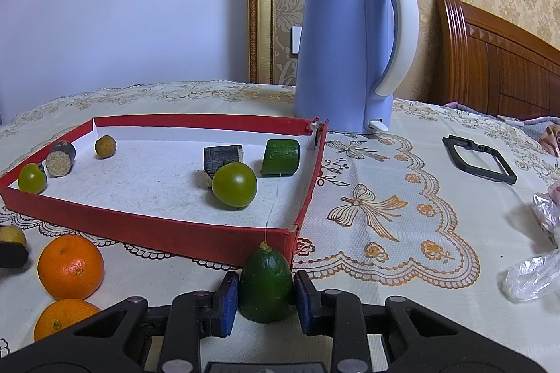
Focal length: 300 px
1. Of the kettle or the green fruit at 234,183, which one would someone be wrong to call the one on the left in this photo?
the kettle
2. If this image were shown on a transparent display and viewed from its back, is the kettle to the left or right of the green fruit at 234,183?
left
